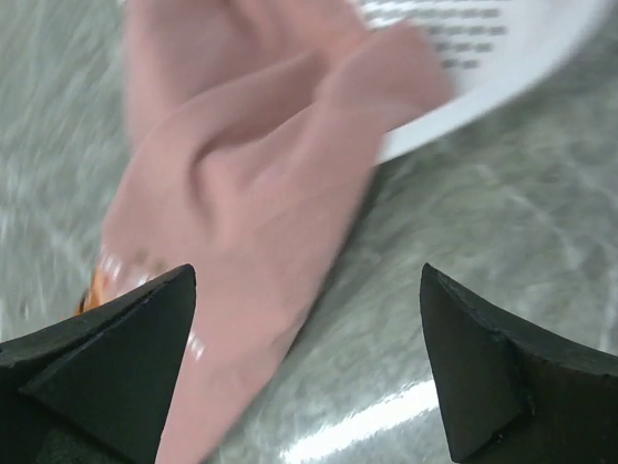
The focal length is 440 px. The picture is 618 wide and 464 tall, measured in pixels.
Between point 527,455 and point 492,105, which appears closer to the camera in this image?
point 527,455

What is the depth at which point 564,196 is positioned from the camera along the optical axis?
0.830ft

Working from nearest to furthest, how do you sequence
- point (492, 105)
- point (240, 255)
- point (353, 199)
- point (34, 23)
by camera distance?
point (492, 105) < point (353, 199) < point (240, 255) < point (34, 23)

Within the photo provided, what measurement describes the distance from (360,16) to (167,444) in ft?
1.167

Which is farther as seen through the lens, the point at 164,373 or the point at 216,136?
the point at 216,136

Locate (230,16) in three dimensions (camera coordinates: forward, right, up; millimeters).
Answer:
(286, -52, 143)

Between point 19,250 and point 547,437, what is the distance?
0.502 metres

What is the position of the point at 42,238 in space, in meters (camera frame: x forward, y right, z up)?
(0.430, -0.261, -0.006)

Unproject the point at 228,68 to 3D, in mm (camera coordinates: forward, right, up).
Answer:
(268, -50, 101)

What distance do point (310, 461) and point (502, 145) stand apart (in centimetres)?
26.2

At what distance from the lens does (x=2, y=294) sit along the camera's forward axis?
1.497 feet

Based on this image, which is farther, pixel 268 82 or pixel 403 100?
pixel 268 82

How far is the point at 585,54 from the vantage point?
0.805ft

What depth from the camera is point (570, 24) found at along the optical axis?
0.178 meters

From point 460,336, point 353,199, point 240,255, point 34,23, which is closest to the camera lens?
point 460,336

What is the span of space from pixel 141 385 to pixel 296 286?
0.146 metres

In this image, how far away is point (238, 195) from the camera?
227mm

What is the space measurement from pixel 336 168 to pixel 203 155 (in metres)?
0.076

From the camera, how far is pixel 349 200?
0.219 m

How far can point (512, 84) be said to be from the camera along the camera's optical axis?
0.600ft

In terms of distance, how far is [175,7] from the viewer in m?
0.261

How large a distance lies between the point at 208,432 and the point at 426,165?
25.9cm

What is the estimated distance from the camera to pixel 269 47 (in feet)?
0.966
